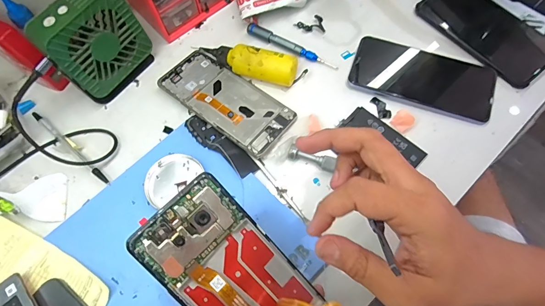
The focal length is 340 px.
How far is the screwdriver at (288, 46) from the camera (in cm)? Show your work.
Edge pixels: (247, 26), (337, 69)
Actual size across the line of sight ≈ 12.7 cm
Size in pixels = √((337 − 247)² + (69 − 26)²) = 100 px
Distance = focal length × actual size / size in pixels = 340 × 12.7 / 100 = 43.2 cm
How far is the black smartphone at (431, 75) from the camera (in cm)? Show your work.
Edge pixels: (353, 60), (493, 97)
Actual size across the line of sight ≈ 17.3 cm
Size in pixels = √((493 − 353)² + (97 − 60)²) = 145 px
Distance = focal length × actual size / size in pixels = 340 × 17.3 / 145 = 40.6 cm
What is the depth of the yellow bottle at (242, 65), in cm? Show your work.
Edge pixels: (199, 48), (297, 71)
Actual size across the line of sight ≈ 12.2 cm
Size in pixels = √((297 − 199)² + (71 − 48)²) = 101 px
Distance = focal length × actual size / size in pixels = 340 × 12.2 / 101 = 41.1 cm
